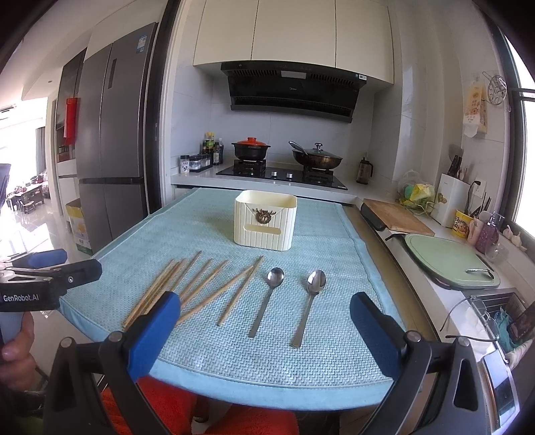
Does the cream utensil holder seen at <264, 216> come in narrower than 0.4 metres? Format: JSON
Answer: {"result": true}
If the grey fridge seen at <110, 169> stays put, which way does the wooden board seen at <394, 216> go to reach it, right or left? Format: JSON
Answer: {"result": "left"}
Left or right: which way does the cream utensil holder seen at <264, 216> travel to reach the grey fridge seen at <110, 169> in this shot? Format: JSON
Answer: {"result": "left"}
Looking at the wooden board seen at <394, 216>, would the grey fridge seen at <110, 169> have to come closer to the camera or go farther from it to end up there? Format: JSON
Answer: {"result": "closer"}
